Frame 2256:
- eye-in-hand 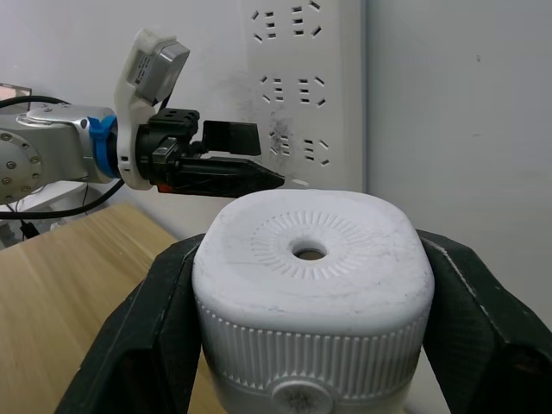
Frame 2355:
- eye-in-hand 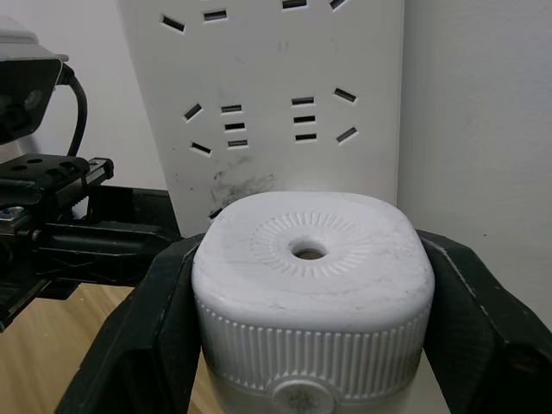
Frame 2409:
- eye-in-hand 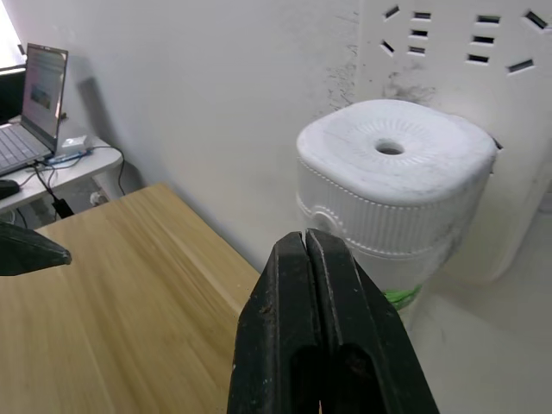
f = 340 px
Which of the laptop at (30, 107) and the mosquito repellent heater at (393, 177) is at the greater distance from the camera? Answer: I'd go with the laptop.
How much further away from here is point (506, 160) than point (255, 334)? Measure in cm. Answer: That's about 6.1cm.
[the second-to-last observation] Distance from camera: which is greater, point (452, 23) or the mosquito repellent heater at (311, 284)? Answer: Farther: point (452, 23)
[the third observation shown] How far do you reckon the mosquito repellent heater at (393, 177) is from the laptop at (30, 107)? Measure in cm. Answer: Around 109.0cm, point to point.
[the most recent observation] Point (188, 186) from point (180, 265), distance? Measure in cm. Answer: Roughly 14.0cm.
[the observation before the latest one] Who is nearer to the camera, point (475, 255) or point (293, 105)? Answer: Point (475, 255), by the look of it.
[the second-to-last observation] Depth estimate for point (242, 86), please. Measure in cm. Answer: 9.8cm from the camera.
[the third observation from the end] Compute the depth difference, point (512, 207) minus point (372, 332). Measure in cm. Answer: I'd say 13.8cm.
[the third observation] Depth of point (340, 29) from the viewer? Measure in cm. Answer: 19.3cm.
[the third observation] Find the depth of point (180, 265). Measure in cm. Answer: It's about 45.9cm away.
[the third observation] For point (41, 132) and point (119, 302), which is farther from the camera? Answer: Point (41, 132) is farther.
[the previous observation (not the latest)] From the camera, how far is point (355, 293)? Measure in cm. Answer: Depth: 6.5cm.
